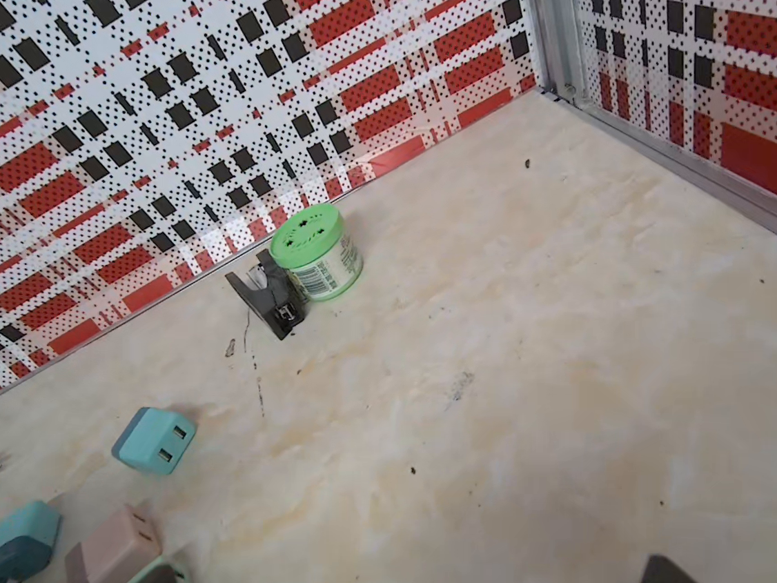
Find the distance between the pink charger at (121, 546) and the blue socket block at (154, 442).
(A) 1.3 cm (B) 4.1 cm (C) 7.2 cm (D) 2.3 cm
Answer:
C
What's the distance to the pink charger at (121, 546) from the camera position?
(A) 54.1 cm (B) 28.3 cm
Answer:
B
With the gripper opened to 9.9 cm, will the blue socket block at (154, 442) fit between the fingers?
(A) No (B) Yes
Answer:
B
